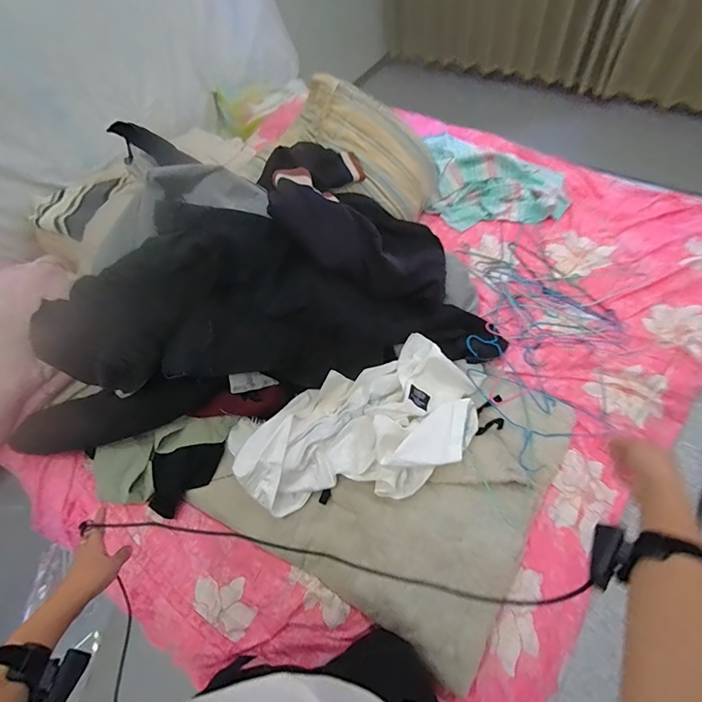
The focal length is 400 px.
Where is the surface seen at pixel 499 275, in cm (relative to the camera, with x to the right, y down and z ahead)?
(46.9, -23.6, 126.2)

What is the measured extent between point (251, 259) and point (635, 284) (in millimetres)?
1111

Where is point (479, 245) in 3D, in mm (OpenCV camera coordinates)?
(432, -354, 1344)

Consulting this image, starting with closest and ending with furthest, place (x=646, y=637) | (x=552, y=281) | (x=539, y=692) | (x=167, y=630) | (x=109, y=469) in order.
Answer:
(x=646, y=637) < (x=539, y=692) < (x=167, y=630) < (x=109, y=469) < (x=552, y=281)

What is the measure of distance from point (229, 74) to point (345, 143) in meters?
0.905

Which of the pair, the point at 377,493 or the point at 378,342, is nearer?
the point at 377,493

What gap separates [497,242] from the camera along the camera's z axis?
133.3 centimetres

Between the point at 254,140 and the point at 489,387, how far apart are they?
1.402 meters

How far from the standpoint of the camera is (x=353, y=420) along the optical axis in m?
1.019

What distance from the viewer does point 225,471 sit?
1.031m

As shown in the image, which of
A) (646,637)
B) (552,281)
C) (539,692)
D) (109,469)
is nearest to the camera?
(646,637)

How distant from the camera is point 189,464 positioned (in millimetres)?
1028

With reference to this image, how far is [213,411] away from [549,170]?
1417mm

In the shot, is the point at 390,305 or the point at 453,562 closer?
the point at 453,562

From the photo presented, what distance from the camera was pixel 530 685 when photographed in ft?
2.607

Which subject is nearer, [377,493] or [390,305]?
[377,493]

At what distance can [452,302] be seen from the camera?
1131 mm

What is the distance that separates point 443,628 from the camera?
31.69 inches

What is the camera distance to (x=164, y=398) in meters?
1.192

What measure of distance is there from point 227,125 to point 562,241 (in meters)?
1.495

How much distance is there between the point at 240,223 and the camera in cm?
92.8

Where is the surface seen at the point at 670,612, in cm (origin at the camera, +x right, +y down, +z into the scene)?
(28.2, 23.1, 35.4)

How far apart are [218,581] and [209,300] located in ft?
2.137
